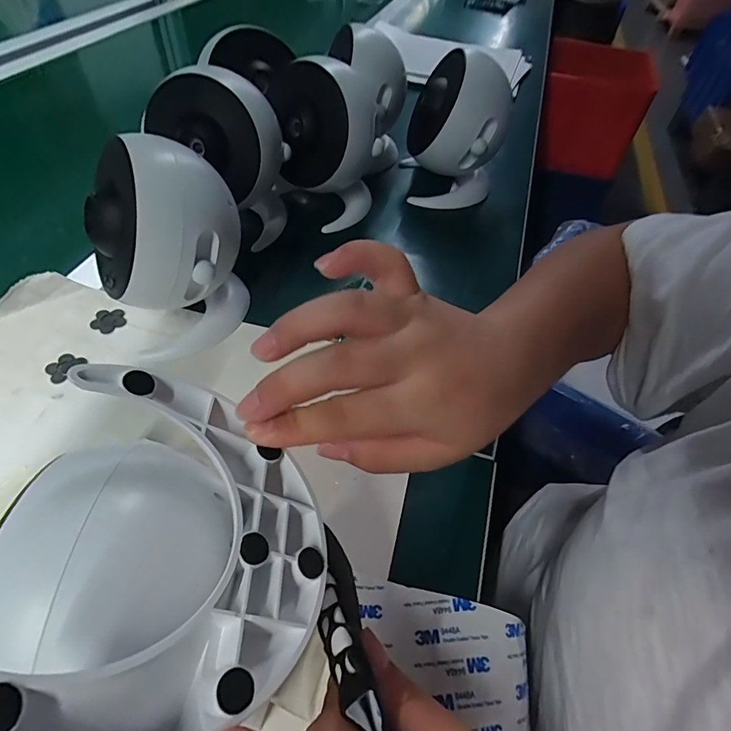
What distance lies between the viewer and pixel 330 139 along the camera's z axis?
414mm

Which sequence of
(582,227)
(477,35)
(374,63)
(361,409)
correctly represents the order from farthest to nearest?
1. (477,35)
2. (582,227)
3. (374,63)
4. (361,409)

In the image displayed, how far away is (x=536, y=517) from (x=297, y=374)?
0.319 metres

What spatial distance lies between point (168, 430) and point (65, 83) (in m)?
1.799

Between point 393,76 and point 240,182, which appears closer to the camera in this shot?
point 240,182

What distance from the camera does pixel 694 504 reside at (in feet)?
0.679

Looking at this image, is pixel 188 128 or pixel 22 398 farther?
pixel 188 128

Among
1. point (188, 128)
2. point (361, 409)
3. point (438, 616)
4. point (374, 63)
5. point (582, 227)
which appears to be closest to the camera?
point (361, 409)

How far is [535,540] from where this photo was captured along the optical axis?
37.8 centimetres

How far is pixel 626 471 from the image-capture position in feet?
0.830

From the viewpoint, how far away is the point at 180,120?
1.232 feet

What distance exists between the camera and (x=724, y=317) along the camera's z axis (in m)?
0.229

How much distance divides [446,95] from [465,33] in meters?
0.996

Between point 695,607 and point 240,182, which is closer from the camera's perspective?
point 695,607

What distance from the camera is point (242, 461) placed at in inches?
7.32

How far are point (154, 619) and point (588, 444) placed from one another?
21.46 inches

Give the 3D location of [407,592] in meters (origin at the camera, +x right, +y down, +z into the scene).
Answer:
(0.023, 0.124, 0.245)

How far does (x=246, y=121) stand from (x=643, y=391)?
0.359m

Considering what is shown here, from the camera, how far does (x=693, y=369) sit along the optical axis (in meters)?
0.236

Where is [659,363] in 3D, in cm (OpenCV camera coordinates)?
(17.3, -0.1, 26.3)

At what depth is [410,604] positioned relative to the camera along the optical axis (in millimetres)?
242

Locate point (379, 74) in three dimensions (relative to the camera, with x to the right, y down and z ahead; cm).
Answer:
(1.5, -30.2, 46.7)
